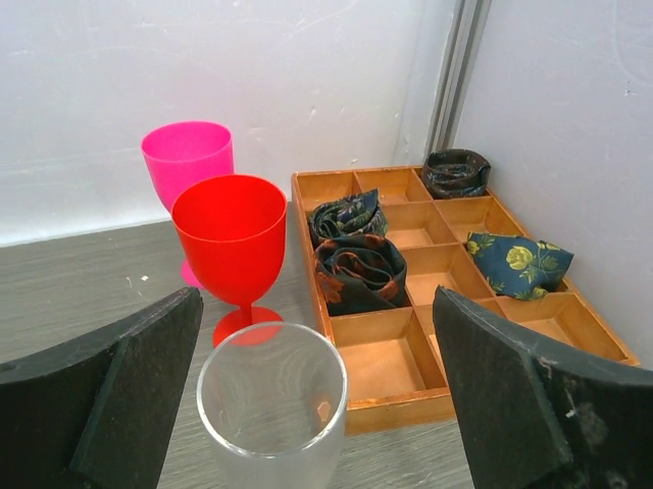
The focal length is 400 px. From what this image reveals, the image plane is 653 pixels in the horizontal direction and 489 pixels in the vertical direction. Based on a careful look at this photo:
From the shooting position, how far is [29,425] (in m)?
0.063

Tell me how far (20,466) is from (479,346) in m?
0.101

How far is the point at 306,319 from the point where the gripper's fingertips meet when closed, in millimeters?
280

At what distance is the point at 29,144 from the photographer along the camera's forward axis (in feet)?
1.511

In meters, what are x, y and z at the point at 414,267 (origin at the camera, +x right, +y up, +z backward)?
(0.108, -0.021, -0.461)

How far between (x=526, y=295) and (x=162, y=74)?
0.457 m

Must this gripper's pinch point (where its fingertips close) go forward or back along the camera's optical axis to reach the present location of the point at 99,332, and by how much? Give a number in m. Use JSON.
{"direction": "back", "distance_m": 0.051}

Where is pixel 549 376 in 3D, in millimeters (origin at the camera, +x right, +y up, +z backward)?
(43, -24, -75)

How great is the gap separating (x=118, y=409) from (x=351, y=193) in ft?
1.663

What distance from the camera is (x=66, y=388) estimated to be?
7.2 cm

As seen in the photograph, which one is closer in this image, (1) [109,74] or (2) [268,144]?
(1) [109,74]

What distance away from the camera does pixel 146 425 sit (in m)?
0.104

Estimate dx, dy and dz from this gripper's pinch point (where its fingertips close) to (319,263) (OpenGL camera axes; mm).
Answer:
(1, 4, -231)

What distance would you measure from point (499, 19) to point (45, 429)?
555mm

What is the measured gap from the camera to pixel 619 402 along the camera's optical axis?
5.7 centimetres

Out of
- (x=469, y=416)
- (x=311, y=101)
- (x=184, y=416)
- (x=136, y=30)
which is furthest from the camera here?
(x=311, y=101)

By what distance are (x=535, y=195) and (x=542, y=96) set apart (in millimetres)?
107

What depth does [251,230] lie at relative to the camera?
1.140ft

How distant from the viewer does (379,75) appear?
0.532 metres

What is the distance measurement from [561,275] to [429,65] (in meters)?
0.327

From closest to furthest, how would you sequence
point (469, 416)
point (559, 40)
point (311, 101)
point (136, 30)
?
point (469, 416)
point (559, 40)
point (136, 30)
point (311, 101)

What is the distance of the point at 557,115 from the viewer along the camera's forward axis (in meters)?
0.408

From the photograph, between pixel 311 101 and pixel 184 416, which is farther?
pixel 311 101

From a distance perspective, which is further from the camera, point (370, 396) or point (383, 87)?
point (383, 87)

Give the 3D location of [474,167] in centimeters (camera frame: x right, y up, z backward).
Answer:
(20.4, 10.8, -53.0)

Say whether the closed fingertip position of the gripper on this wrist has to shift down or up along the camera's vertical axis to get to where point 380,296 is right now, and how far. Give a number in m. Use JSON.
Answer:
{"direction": "down", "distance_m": 0.026}

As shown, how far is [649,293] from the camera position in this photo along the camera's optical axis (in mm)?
349
